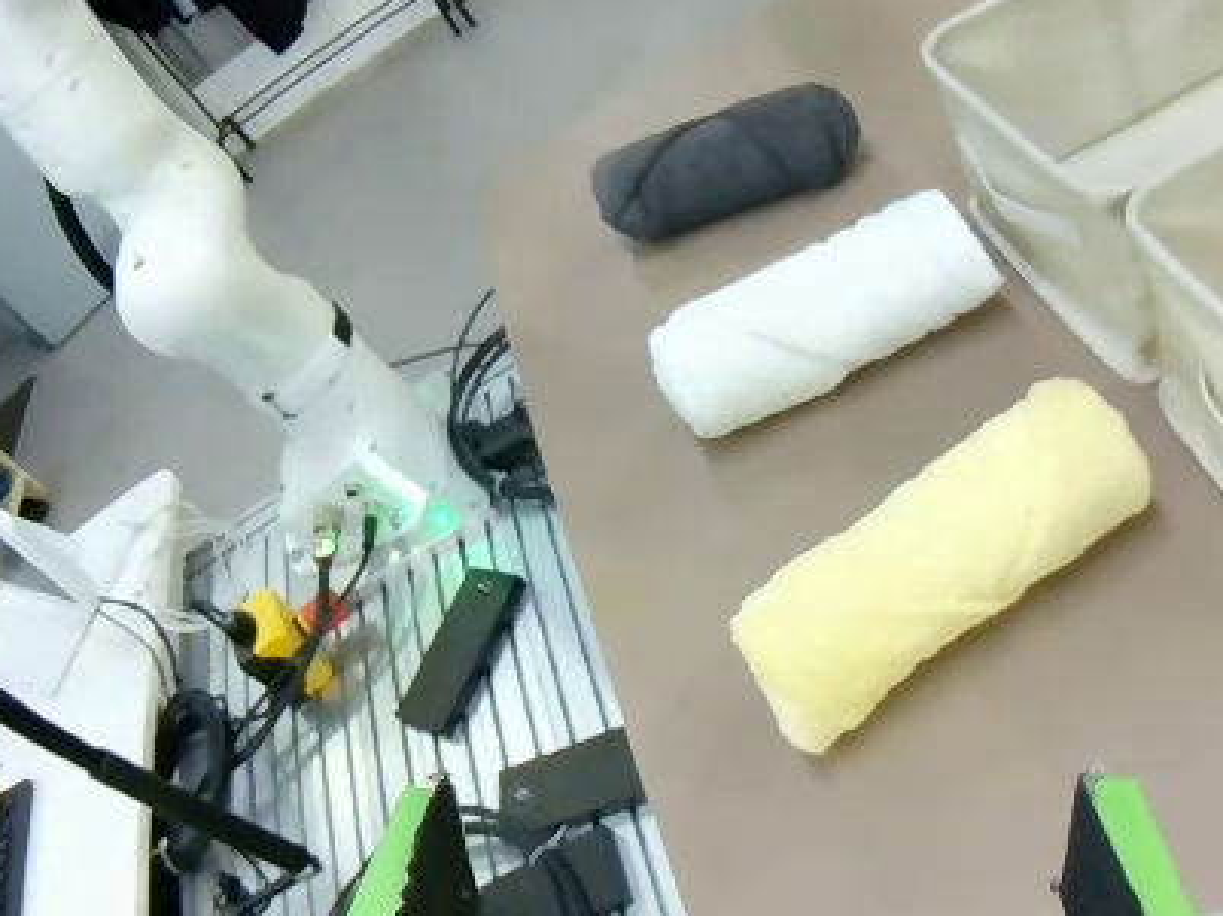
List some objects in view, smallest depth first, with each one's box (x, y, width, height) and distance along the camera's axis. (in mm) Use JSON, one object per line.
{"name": "yellow rolled towel", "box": [730, 380, 420, 375], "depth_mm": 518}
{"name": "white rolled towel", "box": [651, 189, 350, 249], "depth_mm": 660}
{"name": "dark gray rolled towel", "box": [593, 82, 268, 161], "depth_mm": 800}

